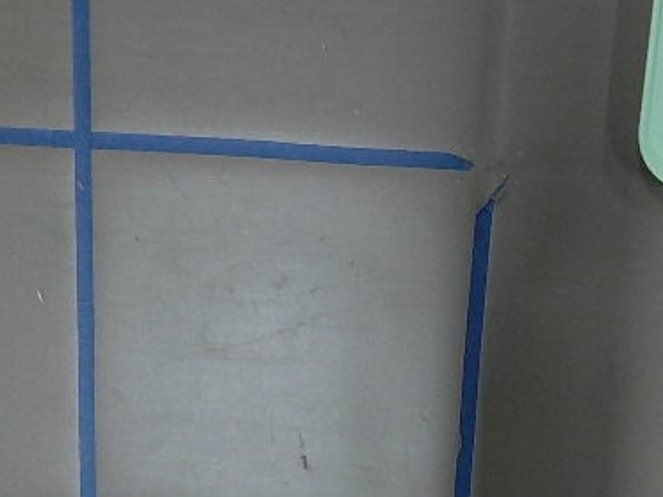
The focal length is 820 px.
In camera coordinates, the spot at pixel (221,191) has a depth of 509 millimeters.
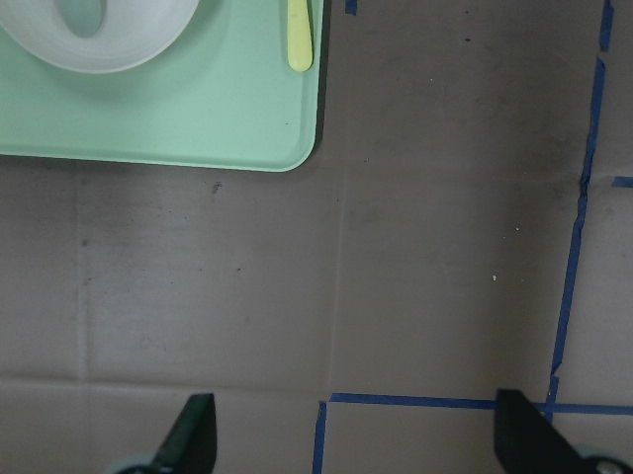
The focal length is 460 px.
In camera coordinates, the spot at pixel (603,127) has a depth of 435 millimeters.
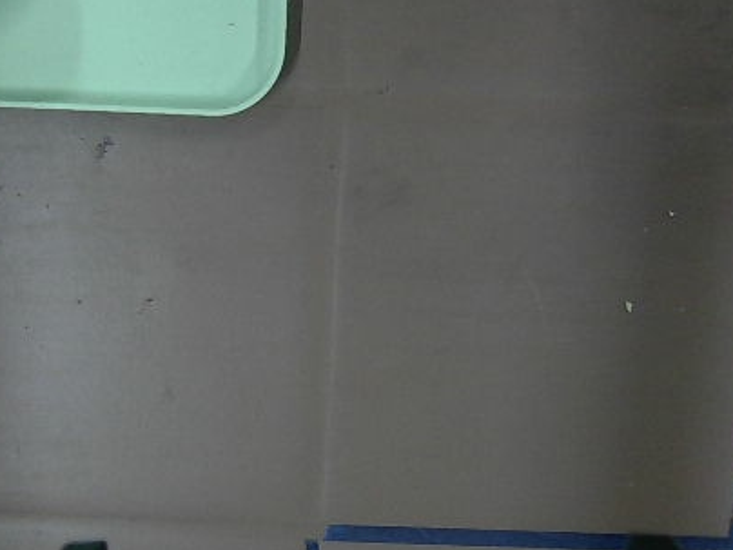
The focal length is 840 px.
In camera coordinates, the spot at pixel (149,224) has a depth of 428 millimeters.
